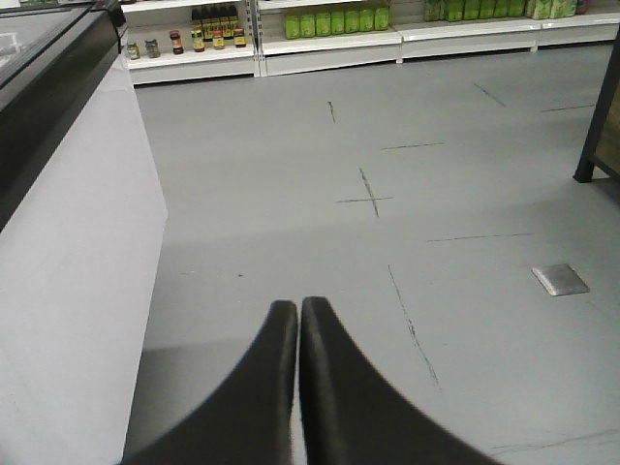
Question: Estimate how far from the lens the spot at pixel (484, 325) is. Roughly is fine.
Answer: ~1.3 m

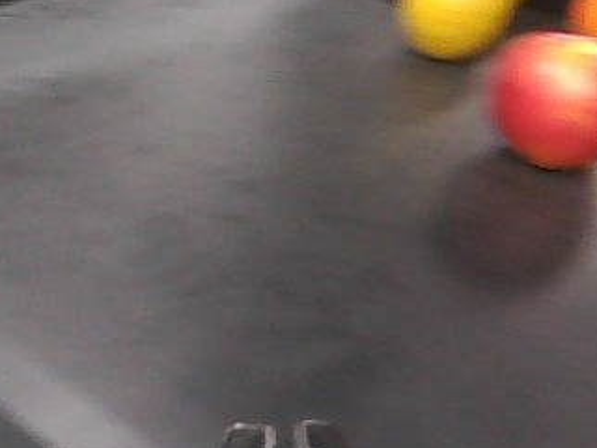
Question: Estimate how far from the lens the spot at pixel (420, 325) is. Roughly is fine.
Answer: ~0.5 m

